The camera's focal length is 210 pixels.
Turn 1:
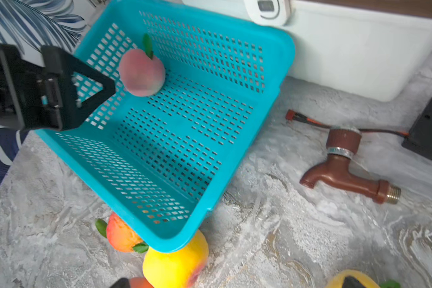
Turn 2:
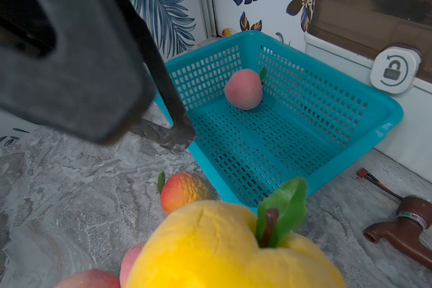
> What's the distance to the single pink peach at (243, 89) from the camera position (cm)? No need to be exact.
42 centimetres
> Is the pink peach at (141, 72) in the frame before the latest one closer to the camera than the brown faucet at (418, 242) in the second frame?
no
